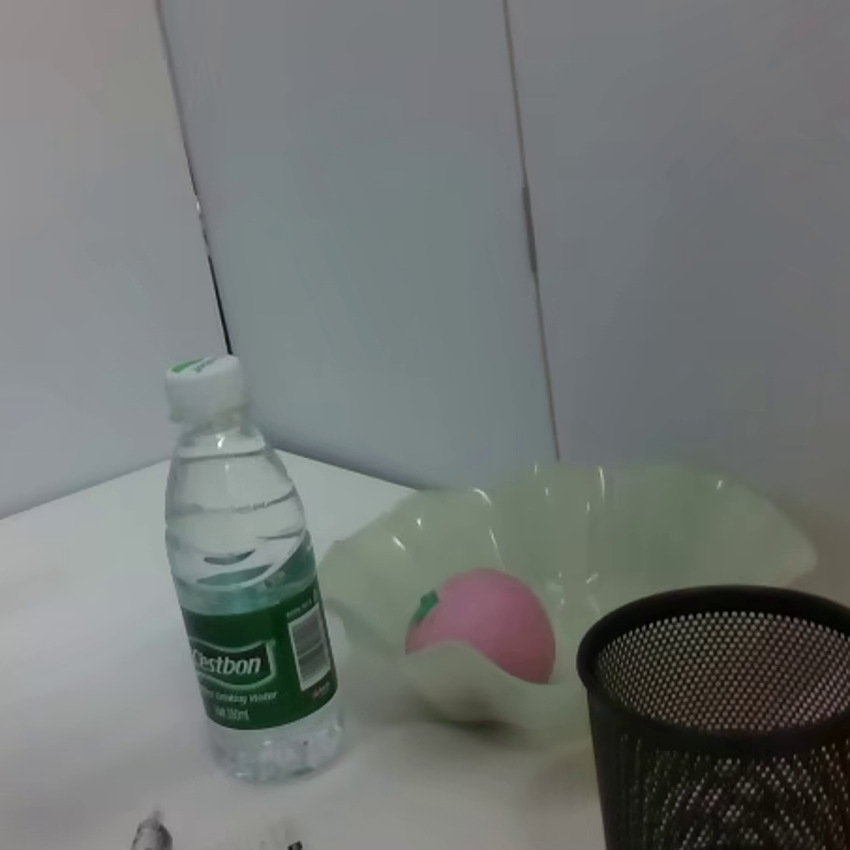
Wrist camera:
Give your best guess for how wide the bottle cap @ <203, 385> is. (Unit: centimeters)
3.0
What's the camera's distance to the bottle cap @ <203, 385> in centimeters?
43.9
